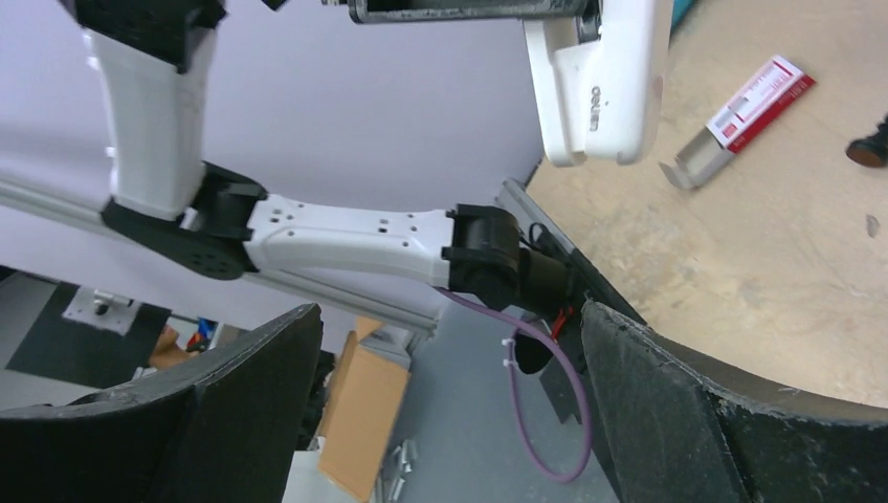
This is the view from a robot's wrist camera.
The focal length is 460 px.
Seen from the wrist camera, the small red-and-white box at [778, 83] is offset from the fingertips by 0.242 m to the right.
The forward offset of the small red-and-white box at [778, 83] from the gripper's fingertips along the gripper's pointing direction is 0.237 m.
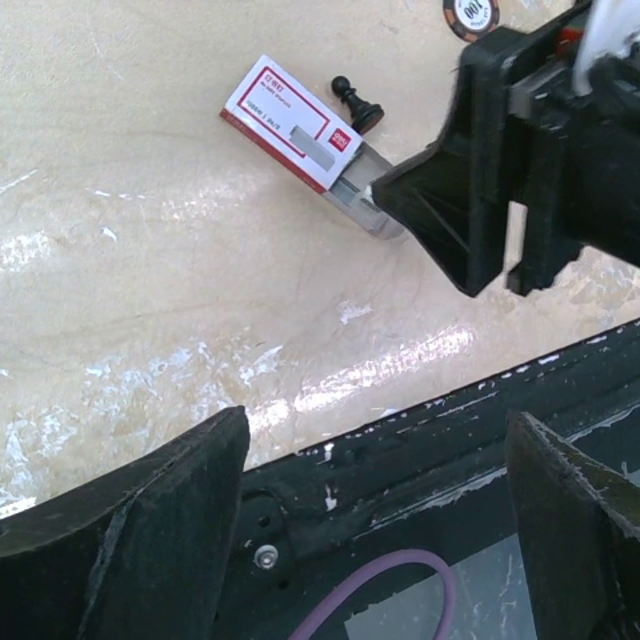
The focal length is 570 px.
Seen from the wrist camera, the black pawn at [364, 112] is offset from the fingertips by 0.015 m to the left.
The forward offset of the black pawn at [364, 112] from the gripper's fingertips along the gripper's pointing direction is 0.218 m.
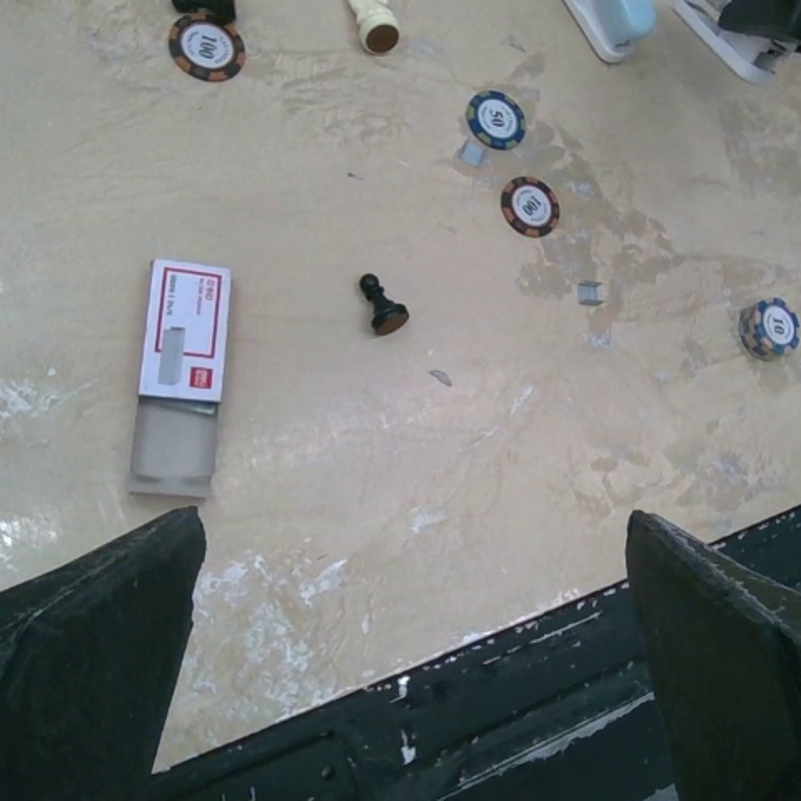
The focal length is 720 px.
Seen from the wrist camera, the black pawn at [391, 312] is offset from the fingertips by 0.024 m to the left.
The forward offset of the black pawn at [391, 312] from the gripper's fingertips along the gripper's pointing direction is 0.208 m.
